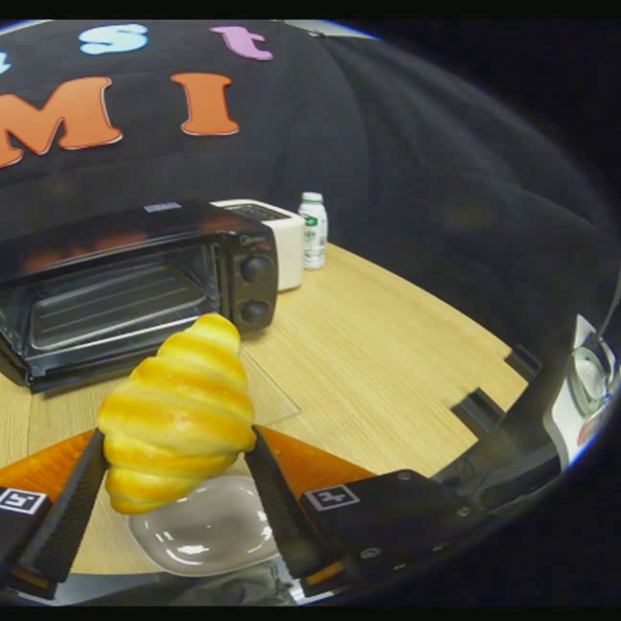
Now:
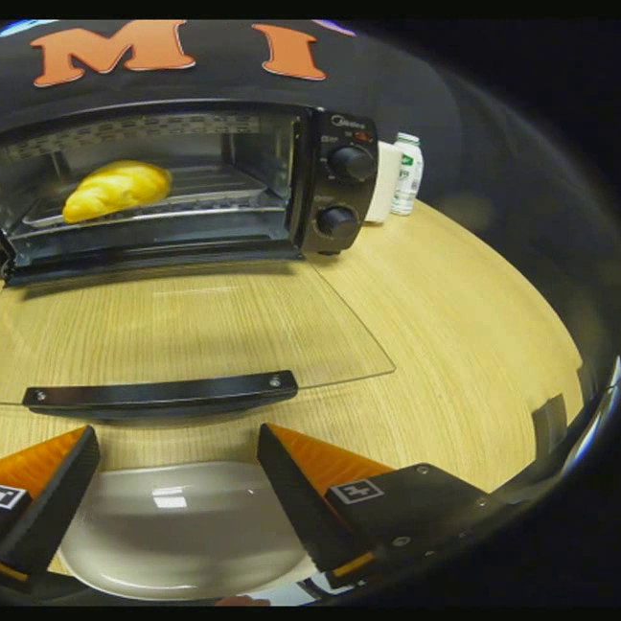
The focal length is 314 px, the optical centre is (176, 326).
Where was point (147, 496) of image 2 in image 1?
[181, 510]
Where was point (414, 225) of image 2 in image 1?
[326, 276]
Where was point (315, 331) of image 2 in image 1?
[256, 391]
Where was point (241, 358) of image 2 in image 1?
hidden
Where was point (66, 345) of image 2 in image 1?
hidden
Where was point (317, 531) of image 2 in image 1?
on the gripper
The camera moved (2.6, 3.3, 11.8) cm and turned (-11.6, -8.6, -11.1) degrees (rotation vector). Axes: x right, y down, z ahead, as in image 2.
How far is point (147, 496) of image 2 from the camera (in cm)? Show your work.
Match in image 1: (181, 510)
Lens distortion: too large to triangulate
Estimated depth ≈ 13.9 cm
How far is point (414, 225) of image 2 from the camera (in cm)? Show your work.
Match in image 1: (326, 276)
Lens distortion: too large to triangulate
Estimated depth ≈ 35.8 cm
